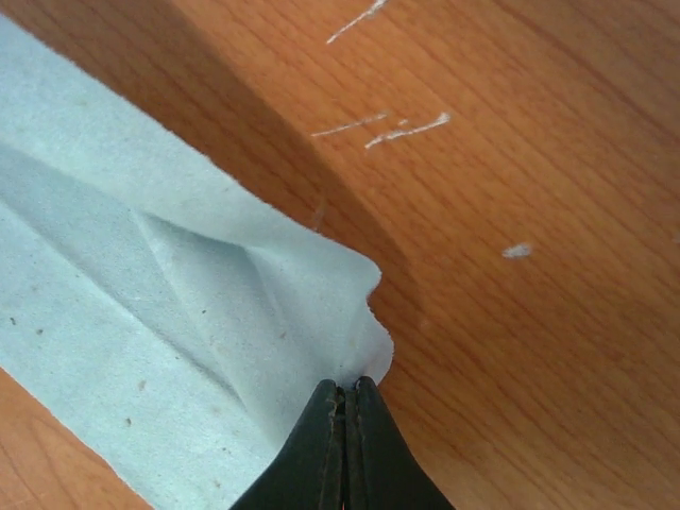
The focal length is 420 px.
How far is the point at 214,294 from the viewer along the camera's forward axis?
0.105 meters

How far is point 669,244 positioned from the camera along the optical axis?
9.1 cm

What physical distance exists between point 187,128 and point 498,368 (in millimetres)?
98

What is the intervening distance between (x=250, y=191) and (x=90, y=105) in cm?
4.4

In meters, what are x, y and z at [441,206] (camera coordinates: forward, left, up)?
(0.098, -0.024, 0.011)

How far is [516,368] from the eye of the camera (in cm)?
9.7

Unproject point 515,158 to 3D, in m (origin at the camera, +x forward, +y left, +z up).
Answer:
(0.095, -0.041, 0.022)

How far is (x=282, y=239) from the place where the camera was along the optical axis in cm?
9.9

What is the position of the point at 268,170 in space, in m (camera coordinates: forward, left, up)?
(0.104, 0.018, 0.021)

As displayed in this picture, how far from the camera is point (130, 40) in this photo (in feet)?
0.356

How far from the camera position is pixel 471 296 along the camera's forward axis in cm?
9.8

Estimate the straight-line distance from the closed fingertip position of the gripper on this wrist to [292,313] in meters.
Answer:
0.023

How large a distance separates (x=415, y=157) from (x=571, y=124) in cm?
3.5

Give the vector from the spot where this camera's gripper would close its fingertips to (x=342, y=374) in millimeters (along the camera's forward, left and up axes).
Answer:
(3, 1, 4)

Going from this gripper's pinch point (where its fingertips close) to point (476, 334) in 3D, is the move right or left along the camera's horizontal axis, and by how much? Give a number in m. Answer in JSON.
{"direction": "right", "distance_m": 0.031}

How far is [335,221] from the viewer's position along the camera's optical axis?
0.336ft

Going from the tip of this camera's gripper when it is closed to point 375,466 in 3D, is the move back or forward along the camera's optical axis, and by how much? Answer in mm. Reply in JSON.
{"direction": "back", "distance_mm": 38}

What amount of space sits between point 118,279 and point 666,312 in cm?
13.4

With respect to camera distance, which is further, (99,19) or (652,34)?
(99,19)

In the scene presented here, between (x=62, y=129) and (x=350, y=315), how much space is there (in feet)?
0.281

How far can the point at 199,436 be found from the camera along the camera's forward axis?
0.111 m

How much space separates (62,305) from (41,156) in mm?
41

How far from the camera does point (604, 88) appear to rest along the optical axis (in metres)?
0.092
